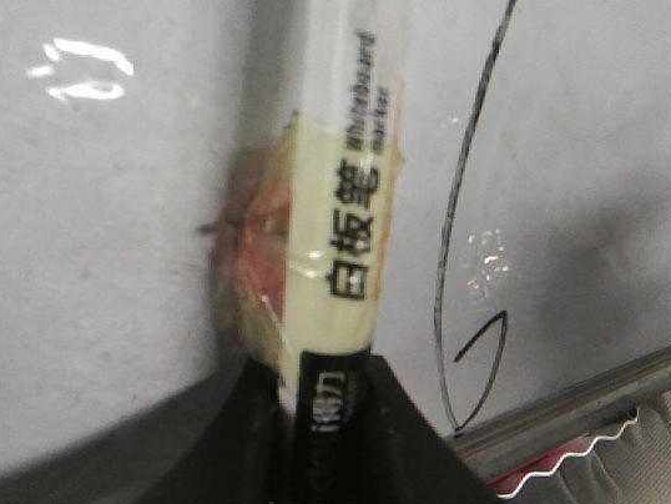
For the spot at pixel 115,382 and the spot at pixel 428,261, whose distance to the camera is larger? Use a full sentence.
Measured from the camera, the farther of the spot at pixel 115,382 and the spot at pixel 428,261 is the spot at pixel 428,261.
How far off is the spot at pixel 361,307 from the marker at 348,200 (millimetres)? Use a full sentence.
The direct distance between the marker at 348,200 and the spot at pixel 361,307 works out to 20mm.
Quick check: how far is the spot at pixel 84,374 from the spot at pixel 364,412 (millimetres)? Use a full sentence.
The actual distance between the spot at pixel 84,374 and the spot at pixel 364,412 is close to 49mm.
